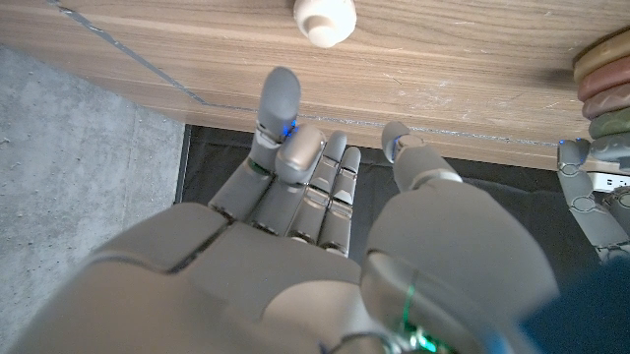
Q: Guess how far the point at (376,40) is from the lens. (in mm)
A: 220 millimetres
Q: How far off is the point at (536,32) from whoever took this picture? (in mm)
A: 184 millimetres
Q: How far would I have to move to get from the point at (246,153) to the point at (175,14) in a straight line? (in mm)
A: 556 millimetres
